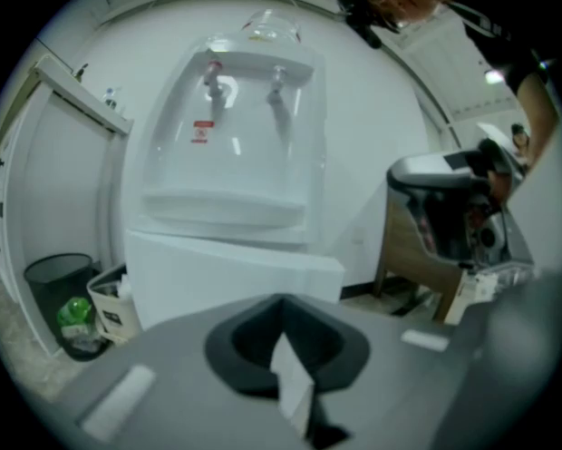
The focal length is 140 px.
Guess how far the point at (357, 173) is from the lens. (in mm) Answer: 652 millimeters
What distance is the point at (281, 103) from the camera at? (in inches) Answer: 8.2 inches
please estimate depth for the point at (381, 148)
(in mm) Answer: 693 millimeters
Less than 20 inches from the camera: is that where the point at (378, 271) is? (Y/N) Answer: N
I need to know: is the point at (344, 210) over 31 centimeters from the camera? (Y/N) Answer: Y
